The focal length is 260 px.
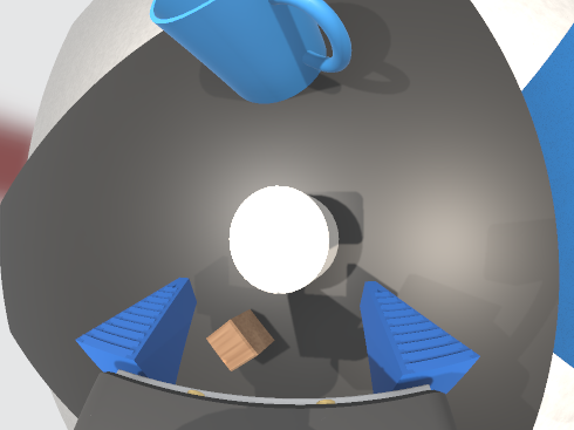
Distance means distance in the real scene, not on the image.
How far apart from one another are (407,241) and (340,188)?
0.172 ft

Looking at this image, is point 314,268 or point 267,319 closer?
point 314,268

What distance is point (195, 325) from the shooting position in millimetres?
189

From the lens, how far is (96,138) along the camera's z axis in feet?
0.89

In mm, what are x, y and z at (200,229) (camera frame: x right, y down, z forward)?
(-67, 11, 191)

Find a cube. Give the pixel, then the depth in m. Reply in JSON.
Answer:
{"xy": [240, 340], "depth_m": 0.143}

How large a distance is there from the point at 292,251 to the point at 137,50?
34.6 cm

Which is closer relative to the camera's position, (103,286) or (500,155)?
(500,155)

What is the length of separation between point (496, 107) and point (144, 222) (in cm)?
29.9

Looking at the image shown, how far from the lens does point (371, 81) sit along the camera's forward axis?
0.15m

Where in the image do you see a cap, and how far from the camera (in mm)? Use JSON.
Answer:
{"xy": [282, 239], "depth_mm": 134}

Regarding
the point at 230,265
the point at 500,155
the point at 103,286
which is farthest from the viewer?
the point at 103,286

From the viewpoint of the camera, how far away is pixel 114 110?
0.26 m

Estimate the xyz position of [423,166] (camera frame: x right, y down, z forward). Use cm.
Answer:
(8.2, -2.9, 13.8)

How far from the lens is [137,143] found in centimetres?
23.2

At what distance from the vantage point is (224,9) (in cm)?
8.7

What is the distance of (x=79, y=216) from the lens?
0.28m

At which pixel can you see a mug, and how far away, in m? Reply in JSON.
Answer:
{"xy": [251, 18], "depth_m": 0.097}

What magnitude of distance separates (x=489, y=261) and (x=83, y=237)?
0.42 metres

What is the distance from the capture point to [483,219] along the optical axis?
122mm
